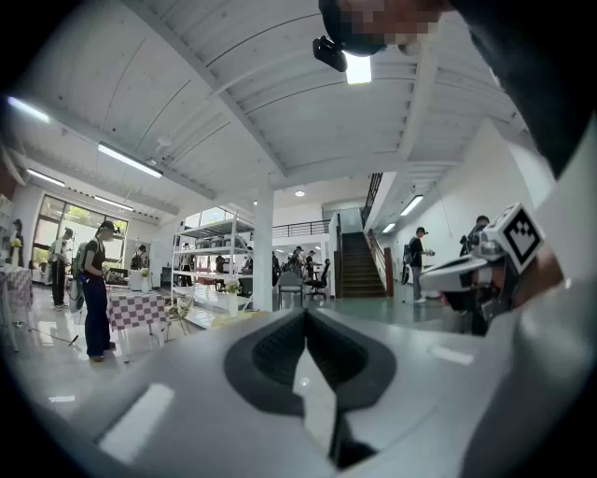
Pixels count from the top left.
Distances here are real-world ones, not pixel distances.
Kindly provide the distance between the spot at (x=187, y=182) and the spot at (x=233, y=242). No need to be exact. 1.9 m
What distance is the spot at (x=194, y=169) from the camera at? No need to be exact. 2.1 m
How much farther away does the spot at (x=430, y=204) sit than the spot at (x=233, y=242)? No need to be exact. 1.0 m
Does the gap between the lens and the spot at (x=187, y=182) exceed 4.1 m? no
